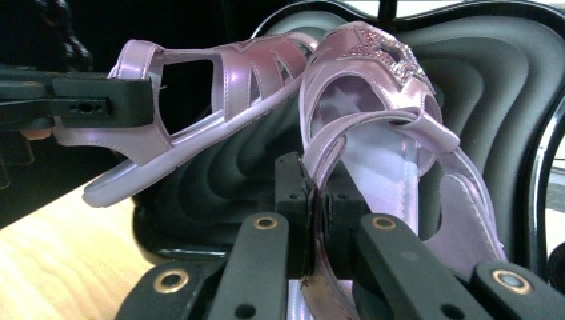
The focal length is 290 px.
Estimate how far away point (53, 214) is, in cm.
40.9
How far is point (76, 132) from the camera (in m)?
0.147
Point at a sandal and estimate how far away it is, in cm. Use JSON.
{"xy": [260, 64], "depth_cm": 16.7}
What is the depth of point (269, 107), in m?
0.174
